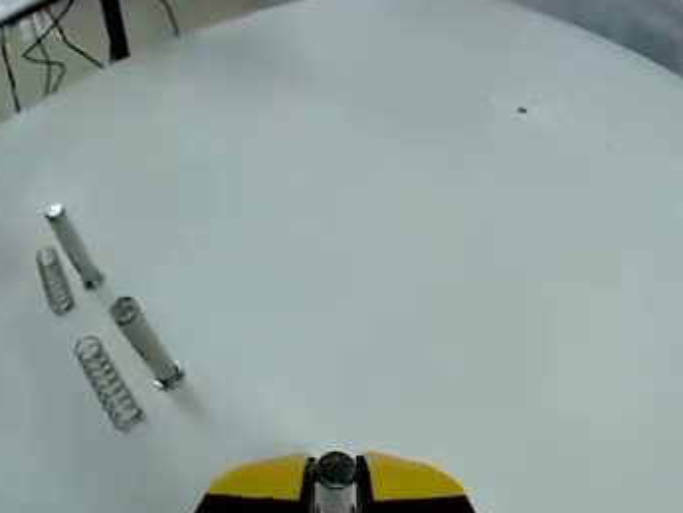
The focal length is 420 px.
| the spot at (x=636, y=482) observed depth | 5.7 inches |
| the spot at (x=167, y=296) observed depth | 8.7 inches |
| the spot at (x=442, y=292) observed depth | 8.9 inches |
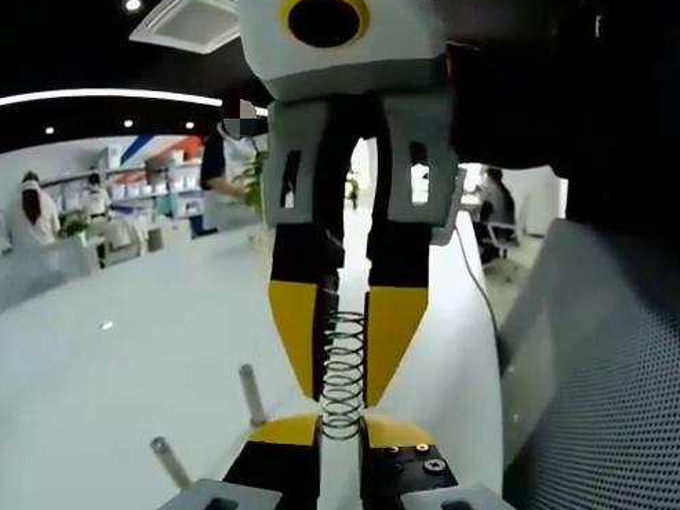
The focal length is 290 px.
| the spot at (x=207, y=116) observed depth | 174.1 inches |
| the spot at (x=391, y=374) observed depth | 3.8 inches |
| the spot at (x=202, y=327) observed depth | 15.3 inches |
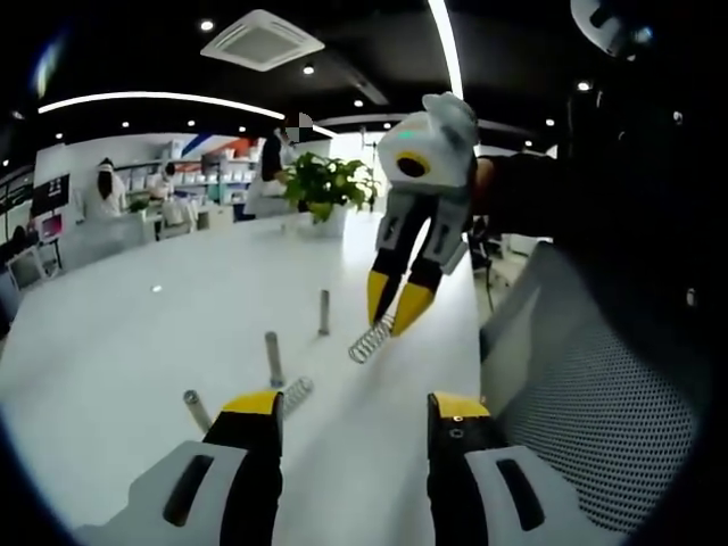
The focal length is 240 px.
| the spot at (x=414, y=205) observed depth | 8.3 inches |
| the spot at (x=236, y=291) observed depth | 15.7 inches |
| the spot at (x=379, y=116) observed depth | 150.6 inches |
